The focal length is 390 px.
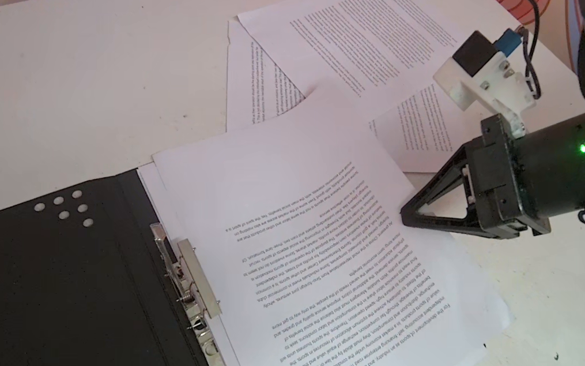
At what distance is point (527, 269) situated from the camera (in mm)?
392

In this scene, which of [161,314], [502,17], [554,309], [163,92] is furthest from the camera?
[502,17]

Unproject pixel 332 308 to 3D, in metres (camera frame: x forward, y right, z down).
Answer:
(0.341, 0.037, 0.107)

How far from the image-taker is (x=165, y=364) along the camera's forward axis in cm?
30.2

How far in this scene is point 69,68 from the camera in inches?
17.88

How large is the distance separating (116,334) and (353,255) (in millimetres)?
215

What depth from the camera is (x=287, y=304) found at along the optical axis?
338 millimetres

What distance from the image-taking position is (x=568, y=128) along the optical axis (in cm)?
25.1

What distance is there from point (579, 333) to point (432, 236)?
0.173 meters

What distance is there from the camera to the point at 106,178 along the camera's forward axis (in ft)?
1.255

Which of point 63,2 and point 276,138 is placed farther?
point 63,2

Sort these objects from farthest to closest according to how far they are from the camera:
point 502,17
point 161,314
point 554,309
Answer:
1. point 502,17
2. point 554,309
3. point 161,314

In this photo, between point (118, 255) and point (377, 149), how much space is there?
0.287 meters

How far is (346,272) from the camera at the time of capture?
361 mm

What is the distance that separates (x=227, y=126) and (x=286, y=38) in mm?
164

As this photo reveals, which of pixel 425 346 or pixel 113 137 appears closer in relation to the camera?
pixel 425 346

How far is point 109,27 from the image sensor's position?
496mm

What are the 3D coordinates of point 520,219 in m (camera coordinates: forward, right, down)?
(0.259, 0.160, 0.024)

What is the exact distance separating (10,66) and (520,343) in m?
0.583

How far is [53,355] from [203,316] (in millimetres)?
111

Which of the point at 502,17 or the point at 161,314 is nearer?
the point at 161,314

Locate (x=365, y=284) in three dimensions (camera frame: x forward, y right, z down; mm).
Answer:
(357, 71, 91)

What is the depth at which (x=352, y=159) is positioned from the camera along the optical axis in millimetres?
436
